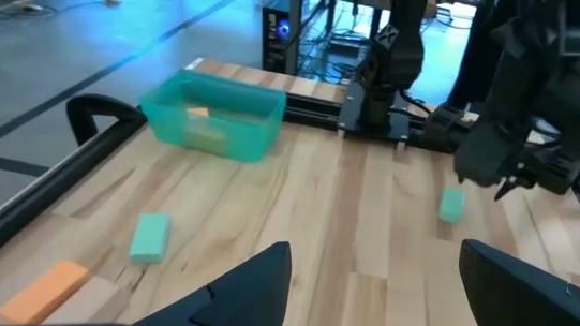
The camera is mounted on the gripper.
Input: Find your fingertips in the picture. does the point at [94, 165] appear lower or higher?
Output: In the picture, the point at [94, 165] appears higher than the fingertips.
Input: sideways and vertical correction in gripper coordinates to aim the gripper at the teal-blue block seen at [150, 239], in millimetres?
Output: It's 220 millimetres left and 116 millimetres down in the gripper's frame.
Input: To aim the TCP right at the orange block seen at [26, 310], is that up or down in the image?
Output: Needs to go down.
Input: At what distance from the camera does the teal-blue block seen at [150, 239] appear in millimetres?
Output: Close to 375 millimetres.
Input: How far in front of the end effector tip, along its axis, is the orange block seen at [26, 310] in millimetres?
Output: 139 millimetres from the fingertips.
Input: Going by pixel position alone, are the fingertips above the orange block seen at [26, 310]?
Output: Yes.
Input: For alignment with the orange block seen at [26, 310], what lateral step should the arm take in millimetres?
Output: 274 millimetres left, roughly.
